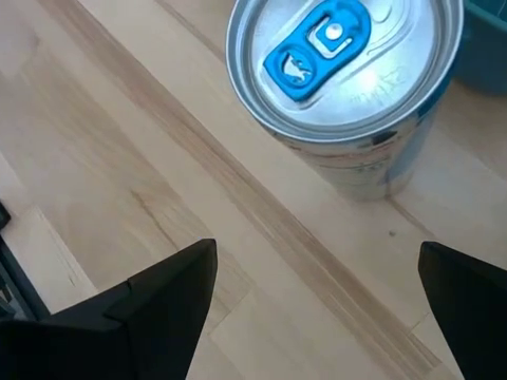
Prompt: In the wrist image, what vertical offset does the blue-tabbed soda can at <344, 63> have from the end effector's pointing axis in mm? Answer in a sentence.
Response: From the hand camera's perspective, the blue-tabbed soda can at <344, 63> is offset from the gripper centerline by 56 millimetres up.

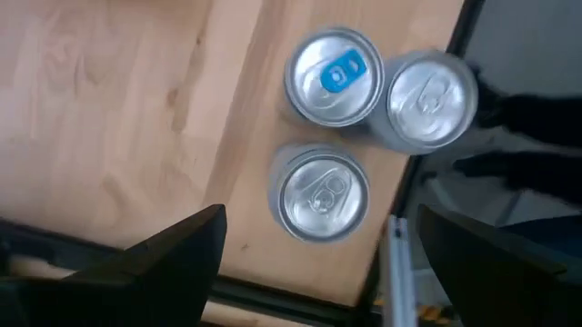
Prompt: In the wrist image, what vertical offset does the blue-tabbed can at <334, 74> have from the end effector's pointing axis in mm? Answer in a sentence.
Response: From the hand camera's perspective, the blue-tabbed can at <334, 74> is offset from the gripper centerline by 48 millimetres up.

